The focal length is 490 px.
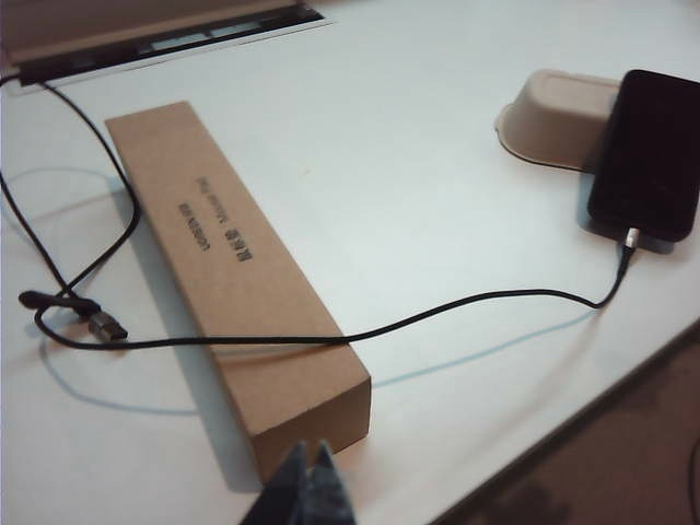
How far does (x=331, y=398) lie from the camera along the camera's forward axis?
0.242 m

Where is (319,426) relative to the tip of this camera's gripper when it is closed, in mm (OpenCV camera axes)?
(-11, 45, 159)

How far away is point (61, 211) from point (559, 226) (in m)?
0.416

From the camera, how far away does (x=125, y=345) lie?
0.322 meters

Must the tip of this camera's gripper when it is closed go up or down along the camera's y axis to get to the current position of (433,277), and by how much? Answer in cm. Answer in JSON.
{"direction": "up", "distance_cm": 2.7}

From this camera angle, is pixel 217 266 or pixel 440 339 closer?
pixel 217 266

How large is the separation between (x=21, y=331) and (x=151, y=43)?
16.50 inches

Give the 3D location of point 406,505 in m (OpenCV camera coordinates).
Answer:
(0.026, 0.133, 0.274)

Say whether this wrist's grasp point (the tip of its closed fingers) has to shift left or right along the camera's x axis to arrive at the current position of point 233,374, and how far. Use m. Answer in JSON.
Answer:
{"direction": "left", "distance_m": 0.053}

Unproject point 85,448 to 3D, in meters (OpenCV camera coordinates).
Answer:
(-0.155, 0.105, 0.284)

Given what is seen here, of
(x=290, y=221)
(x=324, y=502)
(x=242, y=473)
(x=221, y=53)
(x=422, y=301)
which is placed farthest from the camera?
(x=221, y=53)

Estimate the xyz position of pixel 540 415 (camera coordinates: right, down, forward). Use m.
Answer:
(0.114, 0.095, 0.314)

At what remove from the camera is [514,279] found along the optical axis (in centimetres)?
38.7

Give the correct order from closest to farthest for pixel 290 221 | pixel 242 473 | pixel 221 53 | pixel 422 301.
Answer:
pixel 242 473 < pixel 422 301 < pixel 290 221 < pixel 221 53

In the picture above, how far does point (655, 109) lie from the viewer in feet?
1.451

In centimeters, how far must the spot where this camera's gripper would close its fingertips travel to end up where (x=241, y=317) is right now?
18.3

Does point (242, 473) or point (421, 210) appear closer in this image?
point (242, 473)

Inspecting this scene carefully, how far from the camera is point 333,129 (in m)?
0.508

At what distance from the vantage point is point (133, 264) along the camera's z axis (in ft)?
1.233

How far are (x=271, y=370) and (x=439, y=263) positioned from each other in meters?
0.188

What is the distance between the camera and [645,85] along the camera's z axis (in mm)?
452

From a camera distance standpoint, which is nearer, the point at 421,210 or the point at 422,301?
the point at 422,301

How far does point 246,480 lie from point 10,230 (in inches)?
11.11

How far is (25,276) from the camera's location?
0.363 m

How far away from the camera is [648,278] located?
0.395 meters

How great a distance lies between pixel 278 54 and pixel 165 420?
1.526 feet

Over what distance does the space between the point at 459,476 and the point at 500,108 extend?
40.6 cm
